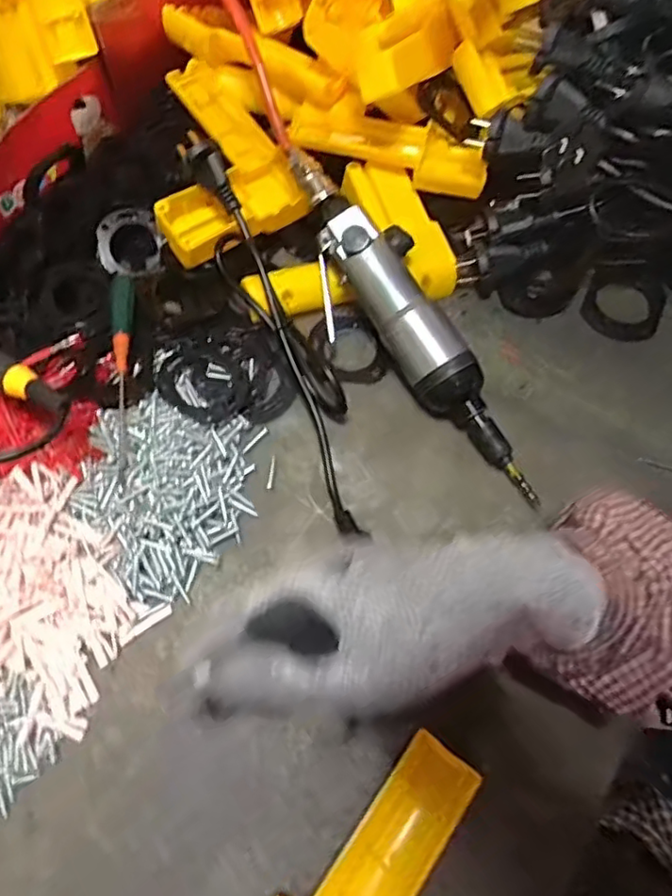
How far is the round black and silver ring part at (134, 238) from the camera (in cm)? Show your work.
Edges: (130, 207), (130, 278)
Physical size: about 5.2 cm
Size in pixels = 278 - 207 = 71 px
Focal length: about 610 px
Depth = focal length * physical size / size in pixels = 610 * 5.2 / 71 = 44.7 cm
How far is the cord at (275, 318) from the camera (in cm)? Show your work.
Edges: (192, 135), (360, 539)
Physical size: about 27.6 cm
Size in pixels = sqrt((360 - 192)^2 + (539 - 135)^2) = 438 px
Depth = focal length * physical size / size in pixels = 610 * 27.6 / 438 = 38.4 cm
